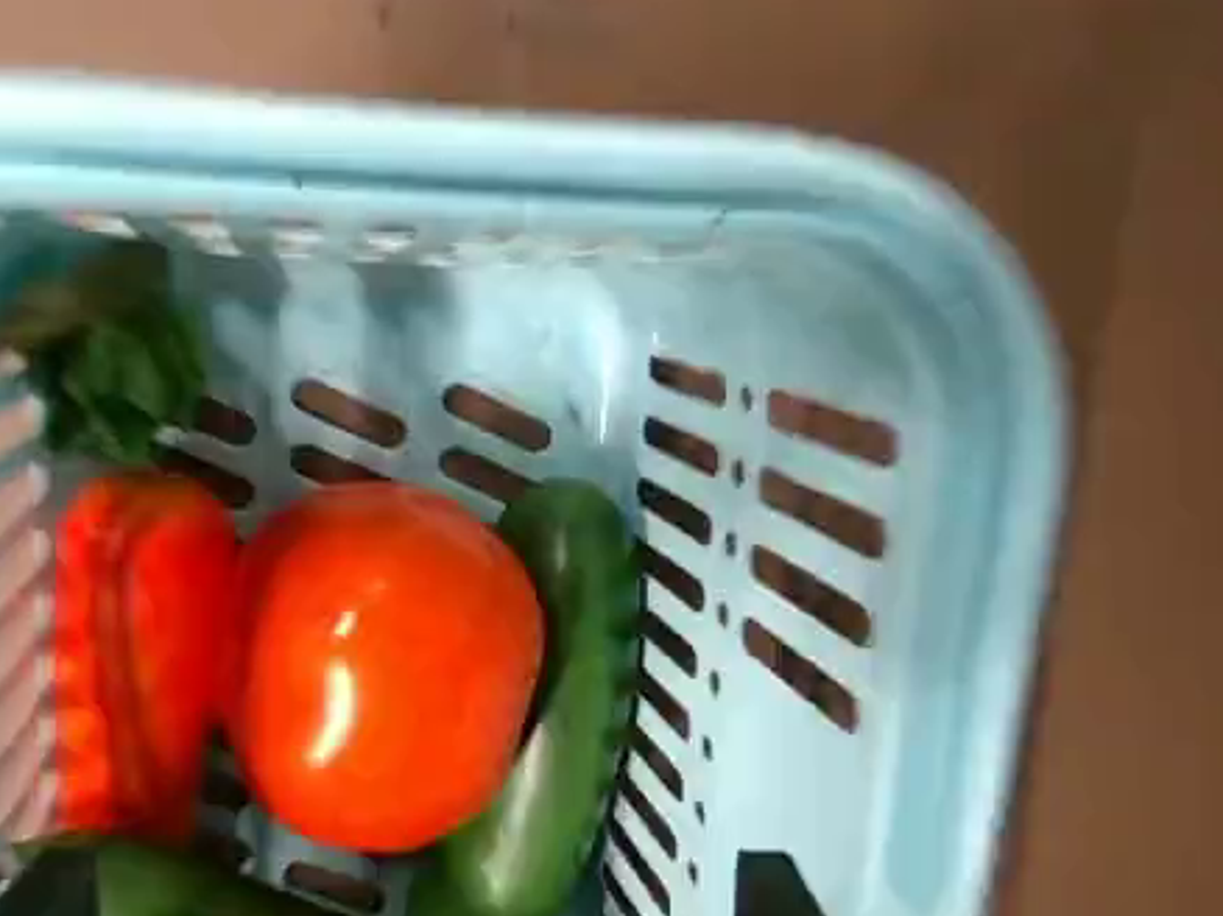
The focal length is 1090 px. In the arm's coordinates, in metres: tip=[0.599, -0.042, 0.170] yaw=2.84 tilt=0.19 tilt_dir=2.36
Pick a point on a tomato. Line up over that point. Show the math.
Tomato: at (389, 666)
Spot straight below the gripper: (379, 650)
Gap right in the picture ~ 0.002 m
Gap up in the picture ~ -0.004 m
Picture right, in the arm's axes = (cos(yaw), sin(yaw)) = (cos(2.84), sin(2.84)) = (-0.955, 0.297)
Picture up, in the arm's axes = (-sin(yaw), cos(yaw)) = (-0.297, -0.955)
Move = gap right * picture right + gap up * picture up = 0.002 * (-0.955, 0.297) + (-0.004) * (-0.297, -0.955) = (-0.001, 0.004) m
Goal = tip + move = (0.599, -0.042) + (-0.001, 0.004) = (0.598, -0.038) m
Distance to move = sqrt((-0.001)**2 + 0.004**2) = 0.004 m
Lined up to begin with (within 0.02 m)? 0.004 < 0.02, so yes
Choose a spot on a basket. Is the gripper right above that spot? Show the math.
Basket: at (928, 649)
Spot straight below the gripper: (379, 650)
Gap right in the picture ~ 0.088 m
Gap up in the picture ~ 0.019 m
Picture right, in the arm's axes = (cos(yaw), sin(yaw)) = (cos(2.84), sin(2.84)) = (-0.955, 0.297)
Picture up, in the arm's axes = (-sin(yaw), cos(yaw)) = (-0.297, -0.955)
Move = gap right * picture right + gap up * picture up = 0.088 * (-0.955, 0.297) + 0.019 * (-0.297, -0.955) = (-0.090, 0.008) m
Goal = tip + move = (0.599, -0.042) + (-0.090, 0.008) = (0.509, -0.034) m
Distance to move = sqrt((-0.090)**2 + 0.008**2) = 0.090 m
Lined up (within 0.02 m)? 0.090 >= 0.02, so no
